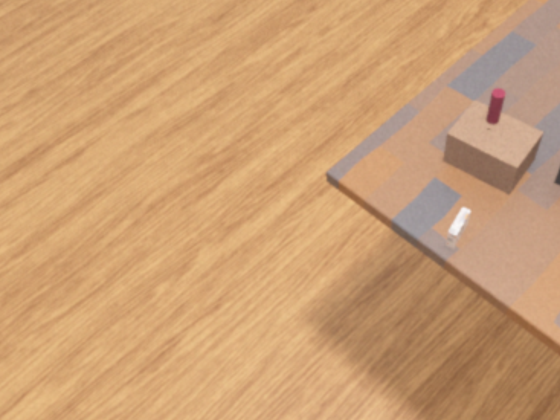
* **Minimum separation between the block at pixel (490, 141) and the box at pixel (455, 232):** 9 centimeters
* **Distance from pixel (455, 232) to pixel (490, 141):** 17 centimeters
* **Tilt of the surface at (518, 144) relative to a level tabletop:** 0 deg
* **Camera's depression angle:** 55 deg
